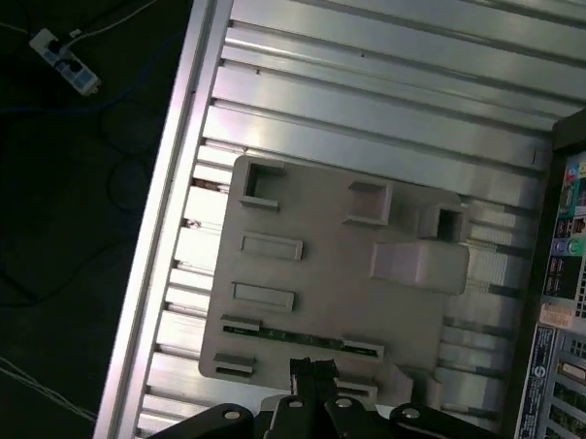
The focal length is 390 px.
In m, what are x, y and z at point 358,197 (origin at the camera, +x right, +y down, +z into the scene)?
(0.061, -0.021, 0.359)

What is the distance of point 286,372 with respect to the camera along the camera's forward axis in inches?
13.66

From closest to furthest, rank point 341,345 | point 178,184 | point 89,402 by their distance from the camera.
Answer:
point 341,345 → point 178,184 → point 89,402

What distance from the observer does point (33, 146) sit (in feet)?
3.842

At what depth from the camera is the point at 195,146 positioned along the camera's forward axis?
365 millimetres

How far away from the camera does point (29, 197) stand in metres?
1.161

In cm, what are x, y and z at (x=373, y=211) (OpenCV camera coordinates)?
(7.2, -0.7, 34.9)

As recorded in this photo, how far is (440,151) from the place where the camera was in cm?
37.6

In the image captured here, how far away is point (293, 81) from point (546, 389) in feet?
1.213

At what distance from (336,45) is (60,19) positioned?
122.1 cm

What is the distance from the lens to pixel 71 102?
1187 mm

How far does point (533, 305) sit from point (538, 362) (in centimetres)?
5.2

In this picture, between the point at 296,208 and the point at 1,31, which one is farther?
the point at 1,31

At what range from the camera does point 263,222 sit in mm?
355

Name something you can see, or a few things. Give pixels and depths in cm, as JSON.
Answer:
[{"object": "grey fixture plate", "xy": [319, 284], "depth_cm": 35.3}, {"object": "blocky post", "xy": [421, 265], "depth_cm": 22.2}, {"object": "white power strip", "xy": [65, 63], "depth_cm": 117.2}]

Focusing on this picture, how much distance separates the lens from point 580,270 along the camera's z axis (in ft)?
1.026

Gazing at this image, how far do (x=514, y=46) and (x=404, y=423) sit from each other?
1.338 ft

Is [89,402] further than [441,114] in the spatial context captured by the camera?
Yes
